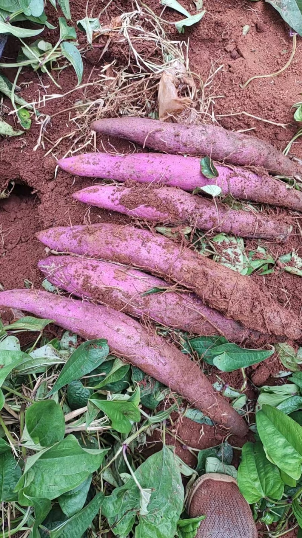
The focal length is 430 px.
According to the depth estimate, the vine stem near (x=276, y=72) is 681 mm from the camera.
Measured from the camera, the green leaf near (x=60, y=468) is 501 mm away.
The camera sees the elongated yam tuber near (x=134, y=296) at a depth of 584 mm.
